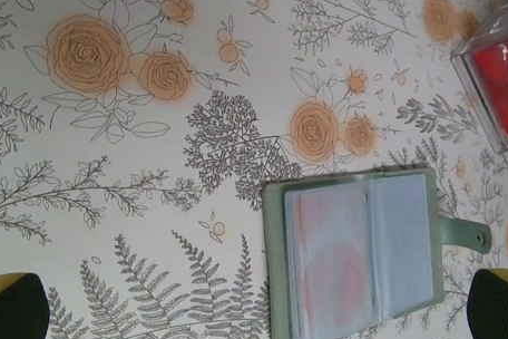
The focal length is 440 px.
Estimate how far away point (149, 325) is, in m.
0.222
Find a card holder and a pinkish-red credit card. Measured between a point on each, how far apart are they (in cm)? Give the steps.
Card holder: at (280, 310), depth ≈ 25.8 cm
Pinkish-red credit card: at (328, 254), depth ≈ 26.9 cm
Gap in the image plane ≈ 4.3 cm
Depth gap = 26.9 - 25.8 = 1.1 cm
Total distance = sqrt(gap in the image plane^2 + depth gap^2) = sqrt(4.3^2 + 1.1^2) = 4.4 cm
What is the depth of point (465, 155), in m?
0.372
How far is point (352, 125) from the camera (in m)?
0.306
